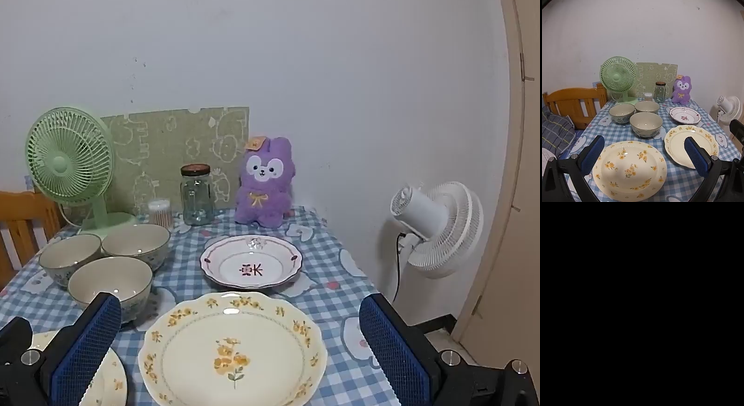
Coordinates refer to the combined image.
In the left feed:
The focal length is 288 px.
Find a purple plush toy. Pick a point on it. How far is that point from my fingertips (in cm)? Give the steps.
Where the fingertips would meet: pixel (242, 293), depth ≈ 12.9 cm
Purple plush toy: pixel (264, 187), depth ≈ 66.9 cm
Forward = object depth − fingertip depth = 66.9 − 12.9 = 54.0 cm
Right of the fingertips ≈ 5.6 cm
Down from the fingertips ≈ -9.7 cm
Straight-line distance = √(forward² + right² + down²) = √(54.0² + 5.6² + (-9.7)²) = 55.1 cm
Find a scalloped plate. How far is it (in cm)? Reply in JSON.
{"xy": [233, 360], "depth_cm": 31.6}
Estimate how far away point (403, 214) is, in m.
0.660
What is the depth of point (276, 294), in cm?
44.6
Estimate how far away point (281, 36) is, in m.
0.640
